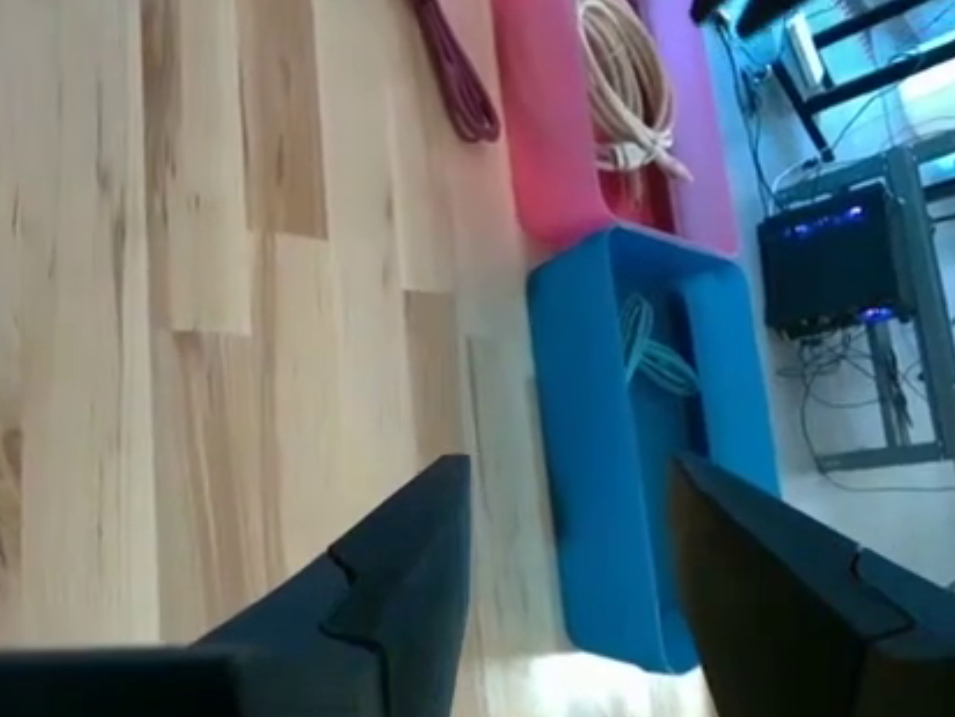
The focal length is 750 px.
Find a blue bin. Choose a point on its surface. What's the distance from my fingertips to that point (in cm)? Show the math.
Where the fingertips would meet: pixel (581, 482), depth: about 10.9 cm
Blue bin: pixel (620, 423), depth: about 41.7 cm
Ahead = object depth - fingertip depth = 41.7 - 10.9 = 30.8 cm
Right of the fingertips: about 5.1 cm
Down from the fingertips: about 2.0 cm
Distance = sqrt(ahead^2 + right^2 + down^2) = sqrt(30.8^2 + 5.1^2 + 2.0^2) = 31.3 cm
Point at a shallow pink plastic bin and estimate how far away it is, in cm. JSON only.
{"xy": [573, 200], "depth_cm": 44.8}
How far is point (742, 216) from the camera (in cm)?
294.8
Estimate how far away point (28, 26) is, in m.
0.280
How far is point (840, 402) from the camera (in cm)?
309.9
